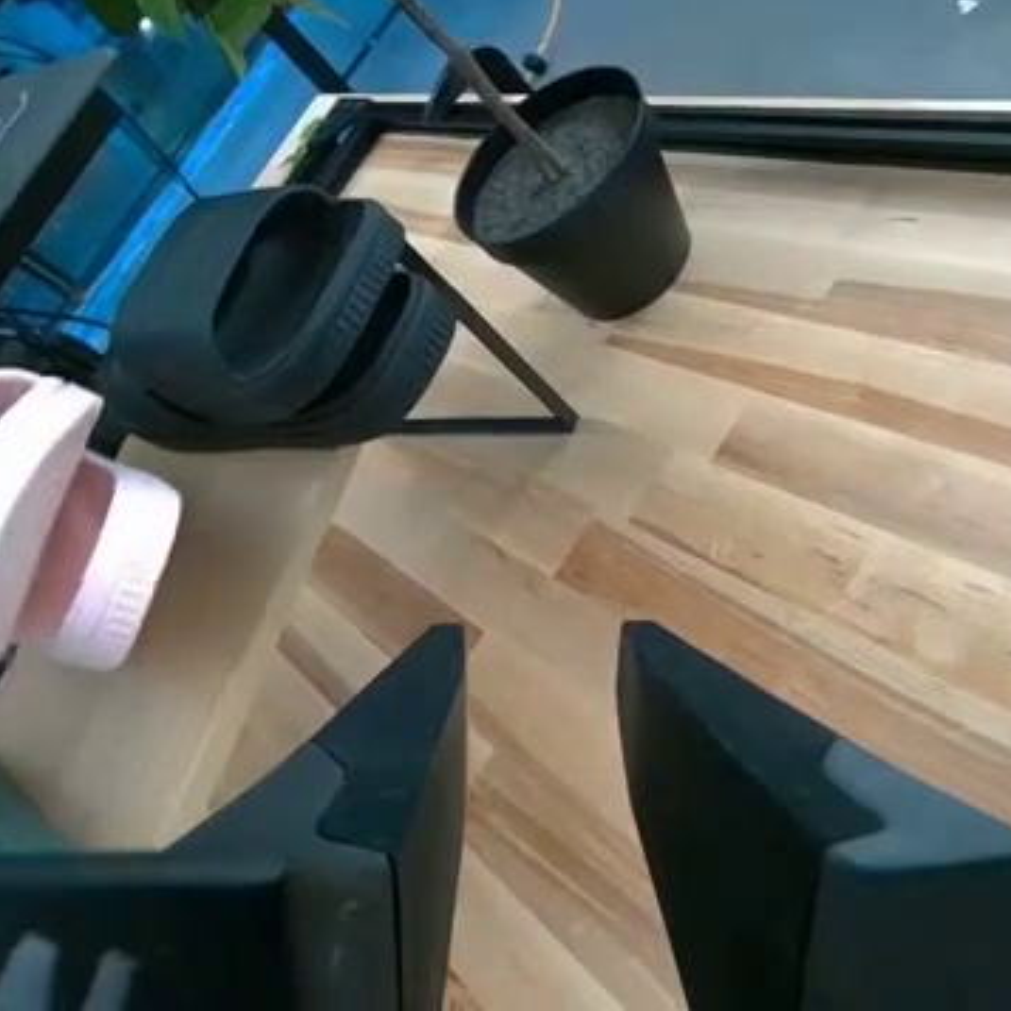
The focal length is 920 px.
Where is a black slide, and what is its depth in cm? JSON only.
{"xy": [250, 301], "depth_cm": 34.6}
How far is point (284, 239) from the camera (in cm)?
35.2
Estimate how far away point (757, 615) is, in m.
0.404
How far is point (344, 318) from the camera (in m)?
0.310
